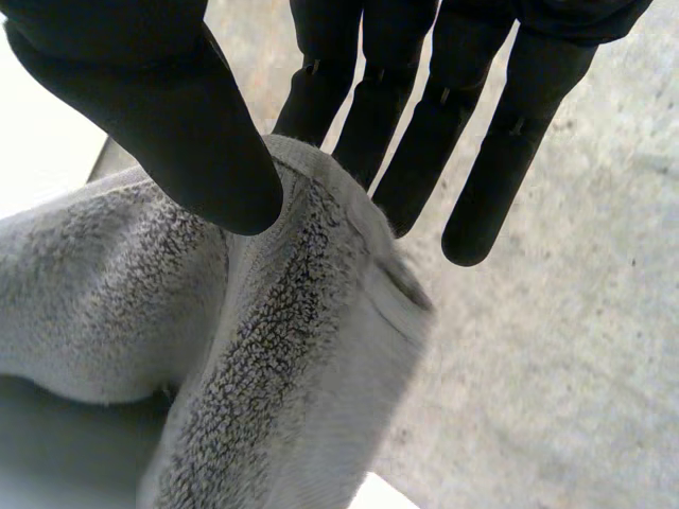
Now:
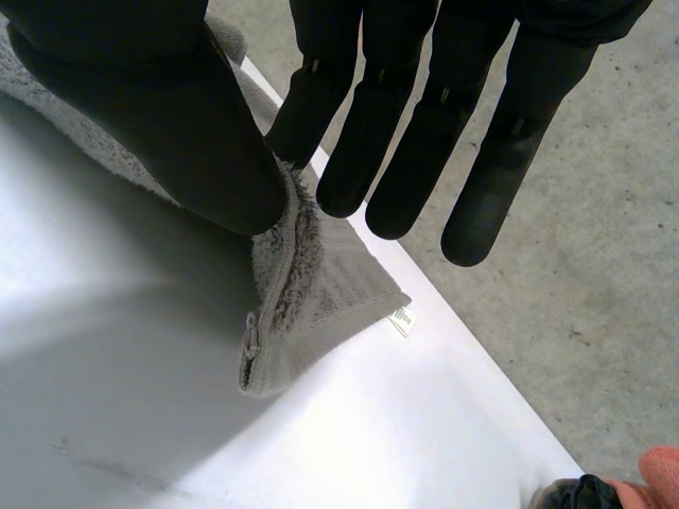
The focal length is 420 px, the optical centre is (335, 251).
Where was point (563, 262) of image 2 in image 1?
[505, 440]
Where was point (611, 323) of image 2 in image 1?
[570, 490]
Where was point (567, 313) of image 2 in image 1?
[528, 490]
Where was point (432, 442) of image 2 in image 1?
out of view
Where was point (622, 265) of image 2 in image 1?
[554, 431]
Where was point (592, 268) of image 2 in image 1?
[531, 440]
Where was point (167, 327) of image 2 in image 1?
out of view
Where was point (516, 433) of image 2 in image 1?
out of view
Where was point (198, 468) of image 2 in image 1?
out of view
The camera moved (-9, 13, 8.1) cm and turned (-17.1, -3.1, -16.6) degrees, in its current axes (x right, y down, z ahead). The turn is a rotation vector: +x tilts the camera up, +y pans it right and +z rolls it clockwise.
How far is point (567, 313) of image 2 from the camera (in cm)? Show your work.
Same point in image 1: (528, 490)
Lens distortion: small
Without the rotation = (528, 490) rotated by (17.1, 3.1, 16.6) degrees = (477, 390)
Shift in x = 477 - 567 = -90 px
Pixels from centre = 477 - 335 = 142 px
Depth = (focal length × move right - pixels from centre × move ahead) / shift = (420 × (-9) - 142 × 8.1) / (-90) = (-3780 - 1150.2) / (-90) = -4930.2 / (-90) = 54.8 cm
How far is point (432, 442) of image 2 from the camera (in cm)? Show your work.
Same point in image 1: out of view, so can't triangulate
Depth ≈ 30.0 cm
